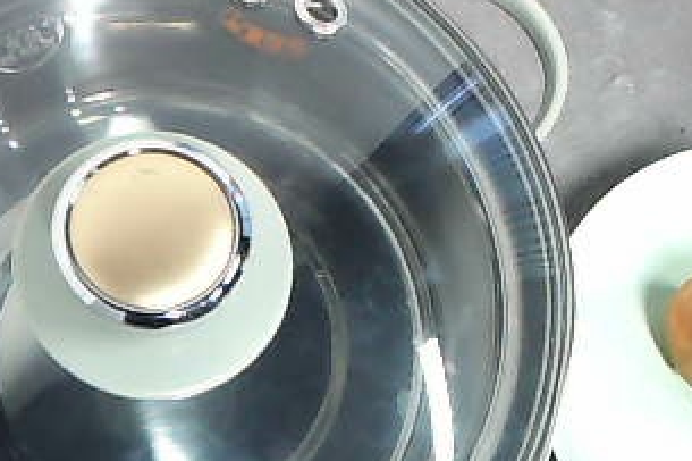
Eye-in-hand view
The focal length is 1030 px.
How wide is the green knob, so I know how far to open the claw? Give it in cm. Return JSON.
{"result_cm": 7.0}
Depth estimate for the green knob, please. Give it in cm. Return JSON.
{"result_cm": 23.7}
